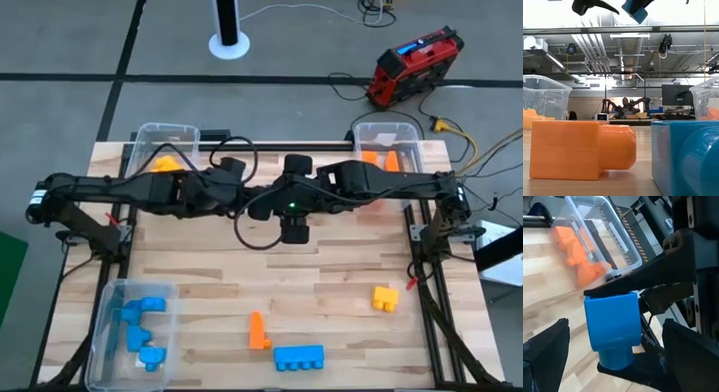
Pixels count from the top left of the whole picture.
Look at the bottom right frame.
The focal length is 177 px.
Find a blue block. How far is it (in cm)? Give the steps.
Pixel: (611, 327)
Opposite edges: (589, 335), (641, 329)
Size in pixels = sqrt((641 - 589)^2 + (335 - 329)^2) = 52 px
True size: about 3.1 cm
Depth = focal length * true size / size in pixels = 177 * 3.1 / 52 = 10.6 cm
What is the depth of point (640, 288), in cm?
11.5
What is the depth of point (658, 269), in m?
0.108
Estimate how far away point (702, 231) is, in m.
0.097
